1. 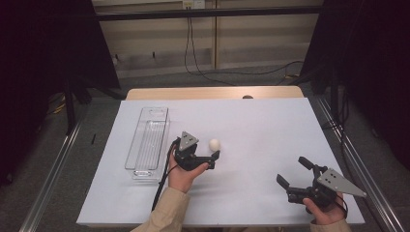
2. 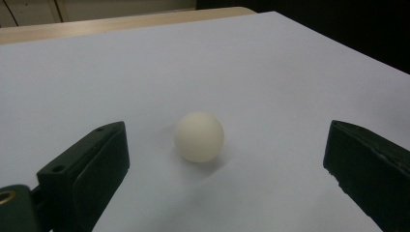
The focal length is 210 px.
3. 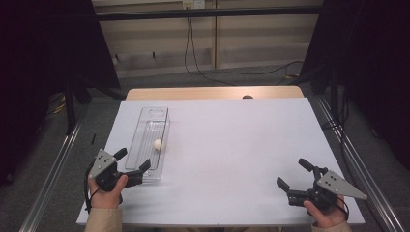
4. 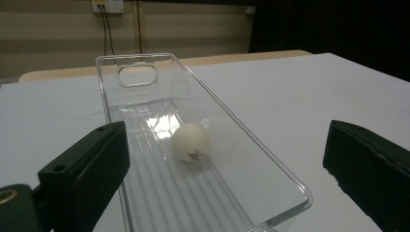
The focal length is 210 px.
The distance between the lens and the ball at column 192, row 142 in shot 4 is 0.210 metres.
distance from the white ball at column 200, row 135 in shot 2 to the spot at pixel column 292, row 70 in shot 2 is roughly 0.223 metres
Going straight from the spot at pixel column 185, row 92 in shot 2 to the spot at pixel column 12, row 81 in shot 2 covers 0.174 metres.
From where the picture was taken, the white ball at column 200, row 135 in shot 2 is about 0.153 metres away.
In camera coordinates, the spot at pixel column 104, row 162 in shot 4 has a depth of 0.067 metres.
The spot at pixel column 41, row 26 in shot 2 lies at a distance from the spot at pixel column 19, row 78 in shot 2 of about 0.176 metres.
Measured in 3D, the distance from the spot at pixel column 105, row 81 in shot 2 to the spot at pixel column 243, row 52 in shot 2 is 0.205 metres.
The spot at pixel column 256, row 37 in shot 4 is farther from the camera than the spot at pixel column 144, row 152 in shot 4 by 1.269 metres.
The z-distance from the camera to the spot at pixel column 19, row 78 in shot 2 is 0.214 metres.
